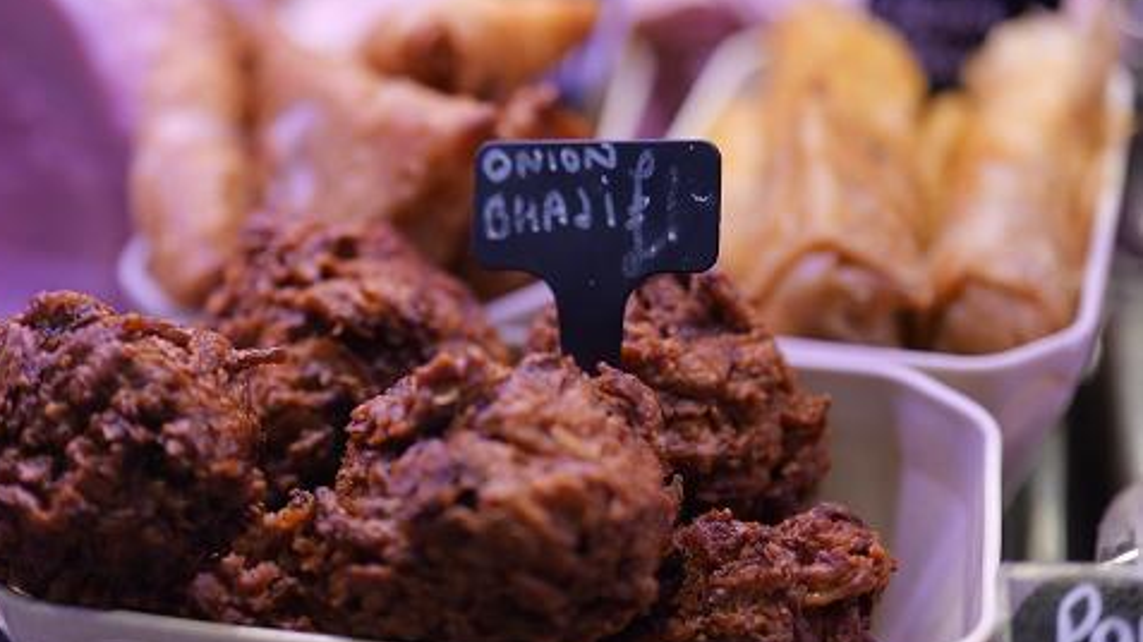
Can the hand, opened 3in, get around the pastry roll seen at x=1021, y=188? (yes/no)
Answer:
yes
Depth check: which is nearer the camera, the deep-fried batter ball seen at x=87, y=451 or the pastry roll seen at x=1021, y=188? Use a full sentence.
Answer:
Weighing the deep-fried batter ball seen at x=87, y=451 against the pastry roll seen at x=1021, y=188 for camera distance, the nearer is the deep-fried batter ball.
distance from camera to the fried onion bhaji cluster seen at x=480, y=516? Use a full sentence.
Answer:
From the viewpoint of this photo, the fried onion bhaji cluster seen at x=480, y=516 is 16.6in away.
